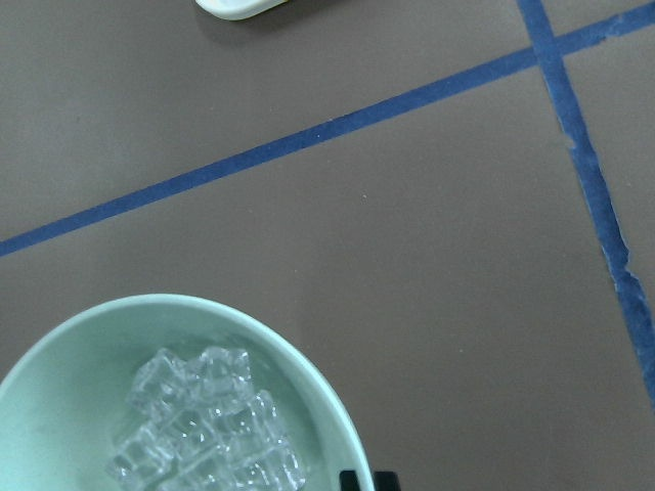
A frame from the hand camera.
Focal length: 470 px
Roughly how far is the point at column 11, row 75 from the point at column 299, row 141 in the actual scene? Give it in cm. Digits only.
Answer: 23
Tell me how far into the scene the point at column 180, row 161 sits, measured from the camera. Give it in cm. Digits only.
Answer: 28
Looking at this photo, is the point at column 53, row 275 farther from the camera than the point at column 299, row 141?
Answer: Yes.
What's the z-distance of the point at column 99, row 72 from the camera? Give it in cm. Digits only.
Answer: 30
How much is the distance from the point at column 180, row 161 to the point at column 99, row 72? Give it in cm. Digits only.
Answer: 9
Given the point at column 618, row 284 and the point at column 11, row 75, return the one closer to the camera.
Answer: point at column 618, row 284
